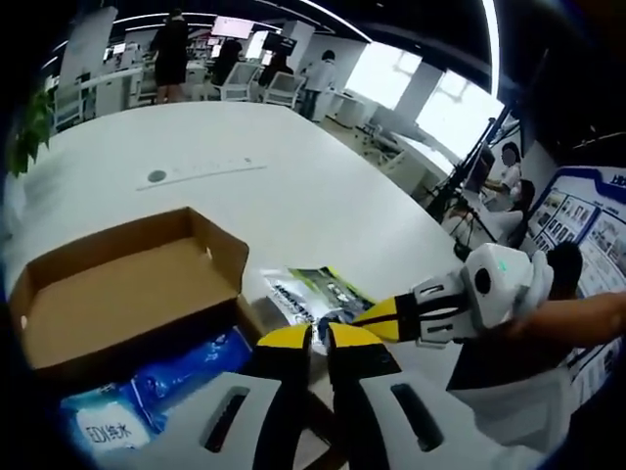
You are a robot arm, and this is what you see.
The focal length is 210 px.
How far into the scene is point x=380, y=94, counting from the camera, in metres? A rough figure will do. 4.07 m
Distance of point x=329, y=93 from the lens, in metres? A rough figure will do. 3.24 m
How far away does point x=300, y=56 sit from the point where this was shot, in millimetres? 4514 mm
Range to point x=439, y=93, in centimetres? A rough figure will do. 327 cm
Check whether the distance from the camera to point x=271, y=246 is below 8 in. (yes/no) No
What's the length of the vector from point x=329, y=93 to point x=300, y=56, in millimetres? 3086 mm
